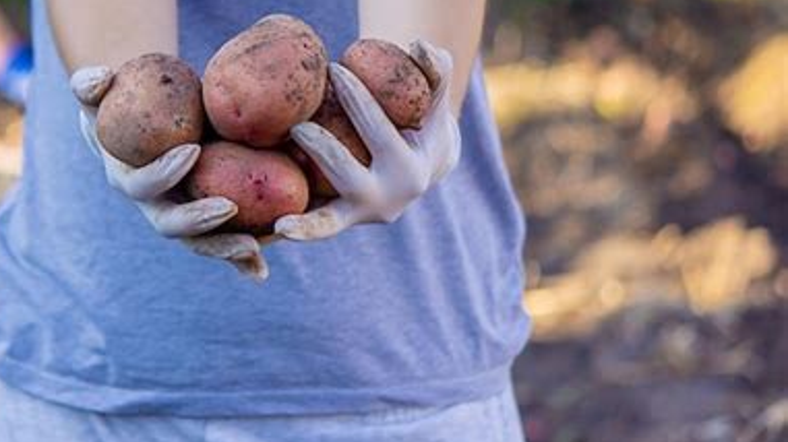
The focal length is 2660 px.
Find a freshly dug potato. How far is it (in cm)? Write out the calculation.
Position in the image: (265, 81)
Endpoints: (220, 133), (311, 29)
Size in pixels = sqrt((311 - 220)**2 + (133 - 29)**2) = 138 px
Real size ~ 8.5 cm
Distance = focal length * real size / size in pixels = 2660 * 8.5 / 138 = 163.8 cm
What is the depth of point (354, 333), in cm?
188.7
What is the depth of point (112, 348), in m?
1.889
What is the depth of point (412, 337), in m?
1.910
